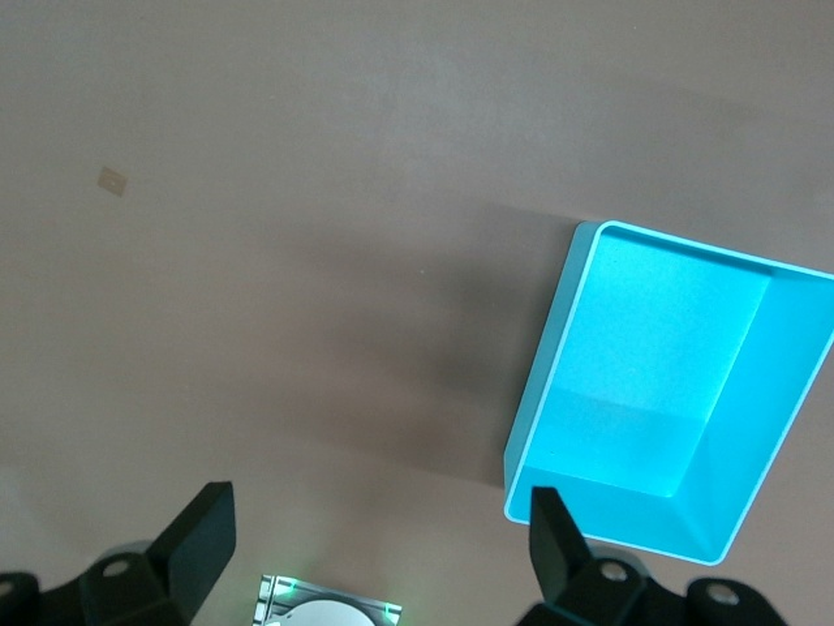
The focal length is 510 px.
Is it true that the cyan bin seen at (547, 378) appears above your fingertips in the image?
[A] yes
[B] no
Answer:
A
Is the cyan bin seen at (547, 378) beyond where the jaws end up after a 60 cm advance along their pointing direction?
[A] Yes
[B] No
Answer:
B
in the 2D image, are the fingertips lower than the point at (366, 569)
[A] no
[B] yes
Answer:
A
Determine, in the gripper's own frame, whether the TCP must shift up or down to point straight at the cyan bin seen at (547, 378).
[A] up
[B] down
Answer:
B
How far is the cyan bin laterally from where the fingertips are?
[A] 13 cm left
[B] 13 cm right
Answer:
B
